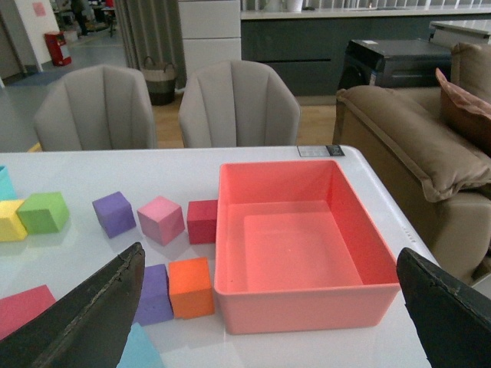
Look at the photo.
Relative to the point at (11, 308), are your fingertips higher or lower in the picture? higher
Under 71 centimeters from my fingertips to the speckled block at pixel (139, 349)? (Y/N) Y
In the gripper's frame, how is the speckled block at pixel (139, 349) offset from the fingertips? 13.3 centimeters to the left, 27.1 centimeters down and 13.5 centimeters forward
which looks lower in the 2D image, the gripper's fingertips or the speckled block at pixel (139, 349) the speckled block at pixel (139, 349)
